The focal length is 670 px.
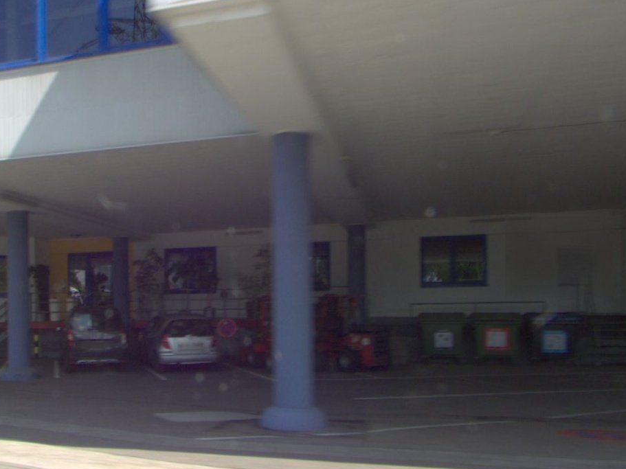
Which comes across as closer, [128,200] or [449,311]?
[128,200]

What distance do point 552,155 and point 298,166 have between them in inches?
239

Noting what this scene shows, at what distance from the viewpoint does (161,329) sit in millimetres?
17773

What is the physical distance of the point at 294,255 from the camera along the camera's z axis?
32.9 ft

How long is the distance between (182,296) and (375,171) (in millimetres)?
11520

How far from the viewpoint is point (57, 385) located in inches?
588

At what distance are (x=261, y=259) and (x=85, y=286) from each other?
10134 millimetres

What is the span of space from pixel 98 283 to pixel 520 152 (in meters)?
20.5

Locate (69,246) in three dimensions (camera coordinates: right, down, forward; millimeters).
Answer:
(-9320, 367, 24888)

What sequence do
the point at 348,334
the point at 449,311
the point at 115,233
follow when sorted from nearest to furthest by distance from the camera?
1. the point at 348,334
2. the point at 115,233
3. the point at 449,311

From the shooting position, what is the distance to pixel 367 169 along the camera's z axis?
1446 centimetres

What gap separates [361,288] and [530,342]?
486 cm

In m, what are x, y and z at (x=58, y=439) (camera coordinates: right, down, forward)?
(-3.16, 2.46, 7.89)

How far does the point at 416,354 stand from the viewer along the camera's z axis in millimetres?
21256

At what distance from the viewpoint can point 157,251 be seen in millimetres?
24339

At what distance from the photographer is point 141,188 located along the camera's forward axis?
1539 cm

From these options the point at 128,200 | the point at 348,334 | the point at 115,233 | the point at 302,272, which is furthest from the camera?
the point at 115,233

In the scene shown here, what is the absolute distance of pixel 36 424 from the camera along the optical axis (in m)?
9.07

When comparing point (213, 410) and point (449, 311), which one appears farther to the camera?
point (449, 311)

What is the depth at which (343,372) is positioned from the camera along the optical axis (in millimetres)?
18042

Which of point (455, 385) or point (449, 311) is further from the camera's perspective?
point (449, 311)

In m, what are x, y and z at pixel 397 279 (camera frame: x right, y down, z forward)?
(2.67, 1.46, 23.07)

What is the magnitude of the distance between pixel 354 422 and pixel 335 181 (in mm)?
5135
